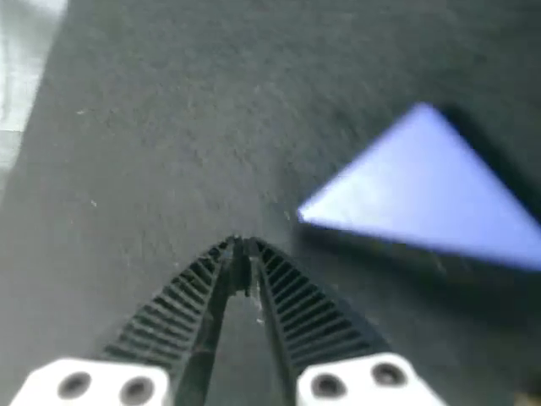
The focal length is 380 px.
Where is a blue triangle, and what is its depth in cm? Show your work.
Pixel: (419, 190)
Edge pixels: (418, 246), (444, 118)
Size in the image = √((444 − 418)² + (246 − 118)²) = 131 px
Actual size ≈ 3.7 cm
Depth = focal length × actual size / size in the image = 380 × 3.7 / 131 = 10.7 cm
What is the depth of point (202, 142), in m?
0.168
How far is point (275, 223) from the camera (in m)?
0.149
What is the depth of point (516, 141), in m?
0.095
